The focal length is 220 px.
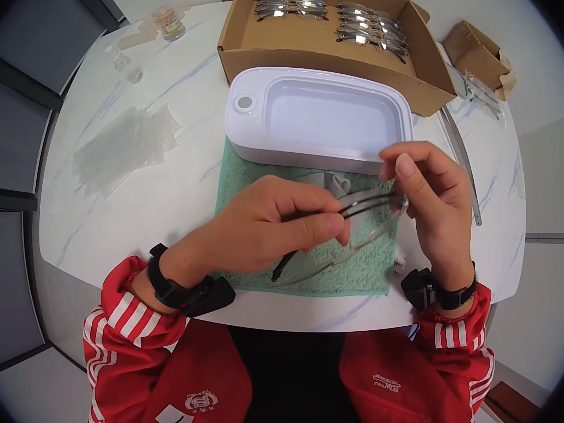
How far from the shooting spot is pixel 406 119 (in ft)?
0.676

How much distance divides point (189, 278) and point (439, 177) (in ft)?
0.795

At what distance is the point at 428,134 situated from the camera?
283mm

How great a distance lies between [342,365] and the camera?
24.2cm

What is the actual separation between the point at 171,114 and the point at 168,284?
0.243 metres

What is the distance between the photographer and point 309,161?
0.863 feet

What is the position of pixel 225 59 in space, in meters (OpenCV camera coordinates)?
(-0.065, -0.181, 0.205)

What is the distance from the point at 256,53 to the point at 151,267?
0.259m

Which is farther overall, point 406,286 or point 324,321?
point 324,321

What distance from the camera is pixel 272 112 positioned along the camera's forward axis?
0.237m

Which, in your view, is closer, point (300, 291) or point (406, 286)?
point (406, 286)

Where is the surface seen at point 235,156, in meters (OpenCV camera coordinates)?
(-0.060, -0.071, 0.268)

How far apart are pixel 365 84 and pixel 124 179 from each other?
361 millimetres

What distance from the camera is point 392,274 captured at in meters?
0.268

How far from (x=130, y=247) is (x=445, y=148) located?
53.6cm

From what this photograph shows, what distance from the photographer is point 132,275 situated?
0.209 m

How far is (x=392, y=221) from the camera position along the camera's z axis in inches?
10.59

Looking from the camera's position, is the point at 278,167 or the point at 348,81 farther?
the point at 278,167

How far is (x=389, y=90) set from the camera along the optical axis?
20.9 centimetres

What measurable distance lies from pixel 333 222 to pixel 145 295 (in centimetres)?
20.2

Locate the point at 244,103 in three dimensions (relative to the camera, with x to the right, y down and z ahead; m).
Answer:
(-0.038, -0.111, 0.202)
